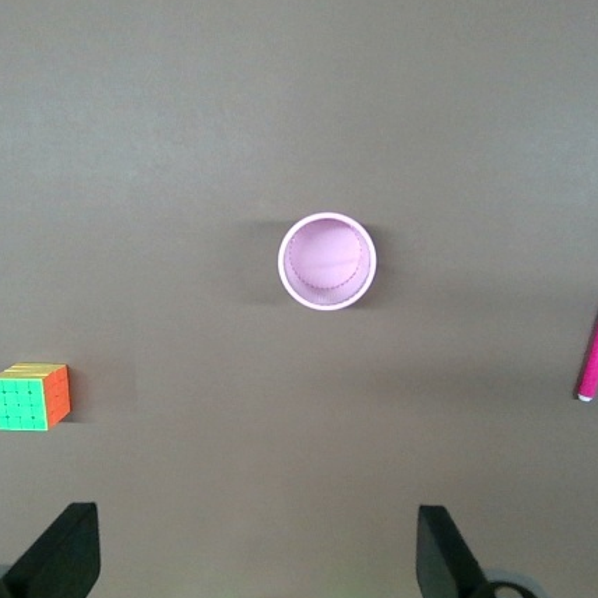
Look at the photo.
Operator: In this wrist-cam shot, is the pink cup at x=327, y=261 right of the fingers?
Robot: yes
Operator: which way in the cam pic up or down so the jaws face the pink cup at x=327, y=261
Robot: up
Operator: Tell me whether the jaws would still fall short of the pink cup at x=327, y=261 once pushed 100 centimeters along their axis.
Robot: no
